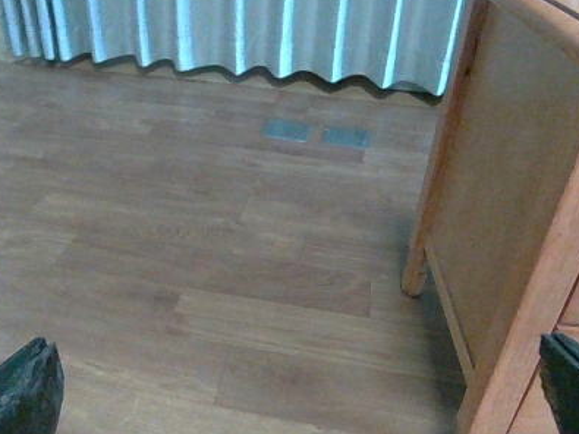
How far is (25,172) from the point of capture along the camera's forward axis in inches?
51.56

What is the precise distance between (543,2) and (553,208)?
0.580ft

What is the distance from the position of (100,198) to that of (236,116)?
0.583 meters

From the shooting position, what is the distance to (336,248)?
3.721 feet

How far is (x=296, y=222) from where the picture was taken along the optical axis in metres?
1.211

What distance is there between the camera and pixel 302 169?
1429mm

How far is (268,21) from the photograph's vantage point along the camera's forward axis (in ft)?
6.221

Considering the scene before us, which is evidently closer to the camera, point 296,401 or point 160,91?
point 296,401

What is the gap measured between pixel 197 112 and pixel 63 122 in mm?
379

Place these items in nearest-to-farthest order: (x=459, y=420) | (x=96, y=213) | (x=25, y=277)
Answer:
1. (x=459, y=420)
2. (x=25, y=277)
3. (x=96, y=213)

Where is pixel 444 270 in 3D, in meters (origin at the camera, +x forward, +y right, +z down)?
(0.844, 0.217, 0.076)

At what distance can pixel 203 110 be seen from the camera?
67.95 inches

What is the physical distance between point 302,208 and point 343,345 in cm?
42.6

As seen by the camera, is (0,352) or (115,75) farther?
(115,75)

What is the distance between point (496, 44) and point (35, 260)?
81.0 centimetres

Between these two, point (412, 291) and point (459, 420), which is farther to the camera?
point (412, 291)

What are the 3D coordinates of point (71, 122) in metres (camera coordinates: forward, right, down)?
(1.588, -0.606, -0.263)

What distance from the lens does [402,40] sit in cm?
191.3

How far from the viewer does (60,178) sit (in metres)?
1.301

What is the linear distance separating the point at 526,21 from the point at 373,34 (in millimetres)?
1449

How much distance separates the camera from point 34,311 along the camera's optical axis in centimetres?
90.1

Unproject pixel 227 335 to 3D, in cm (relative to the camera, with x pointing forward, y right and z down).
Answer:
(89.5, -9.6, 18.3)

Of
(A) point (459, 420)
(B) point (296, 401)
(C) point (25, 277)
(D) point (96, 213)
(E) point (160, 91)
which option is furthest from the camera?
(E) point (160, 91)
